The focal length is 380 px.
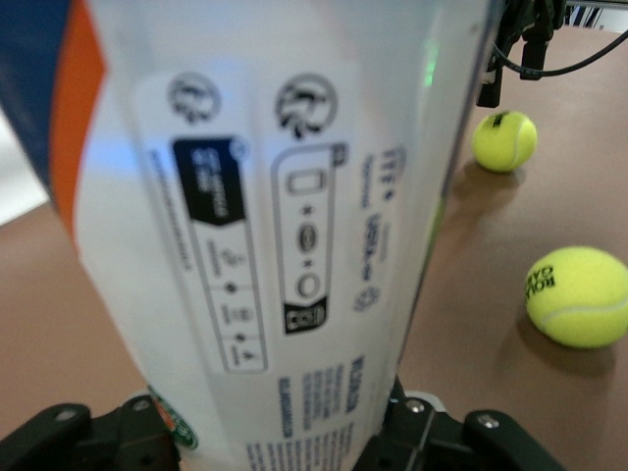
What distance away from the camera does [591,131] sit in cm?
52.6

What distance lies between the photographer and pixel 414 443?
0.092 meters

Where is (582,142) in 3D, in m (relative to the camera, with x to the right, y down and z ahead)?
(0.354, -0.129, 0.503)

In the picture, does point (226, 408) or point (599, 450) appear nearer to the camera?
point (226, 408)

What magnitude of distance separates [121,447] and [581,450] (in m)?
0.257

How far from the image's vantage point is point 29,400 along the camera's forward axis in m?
0.257

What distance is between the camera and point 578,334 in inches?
9.79

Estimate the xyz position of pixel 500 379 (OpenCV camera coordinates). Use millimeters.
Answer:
(127, 96, 260)

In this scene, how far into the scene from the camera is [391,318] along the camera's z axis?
0.072 meters

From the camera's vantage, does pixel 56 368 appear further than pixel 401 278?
Yes

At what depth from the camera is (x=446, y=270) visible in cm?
33.9

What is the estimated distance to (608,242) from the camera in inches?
14.12

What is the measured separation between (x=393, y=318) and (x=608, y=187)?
477 mm

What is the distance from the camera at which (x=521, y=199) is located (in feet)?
1.356

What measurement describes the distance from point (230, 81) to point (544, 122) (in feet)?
2.070

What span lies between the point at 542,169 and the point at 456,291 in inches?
9.65

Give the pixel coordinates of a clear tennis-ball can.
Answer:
(294, 226)

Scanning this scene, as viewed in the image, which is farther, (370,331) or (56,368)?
(56,368)
